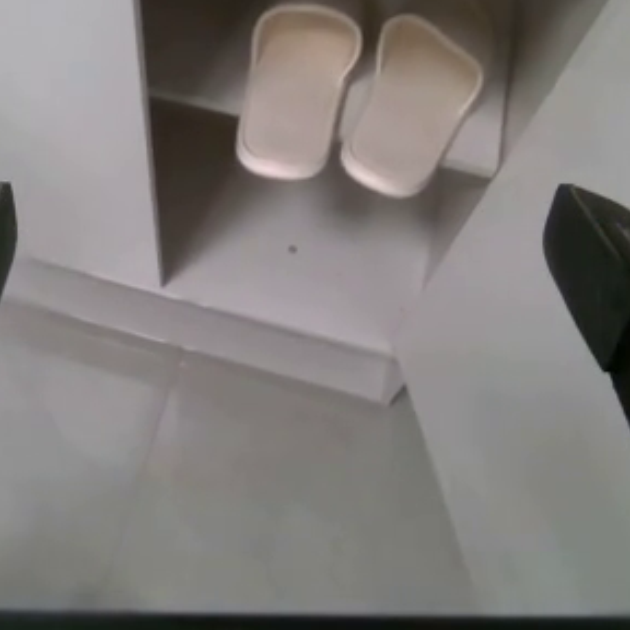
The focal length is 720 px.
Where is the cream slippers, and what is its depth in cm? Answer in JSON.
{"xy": [294, 92], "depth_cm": 63.7}
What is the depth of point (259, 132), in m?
0.611
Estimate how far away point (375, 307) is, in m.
0.810
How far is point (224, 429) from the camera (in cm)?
89.5
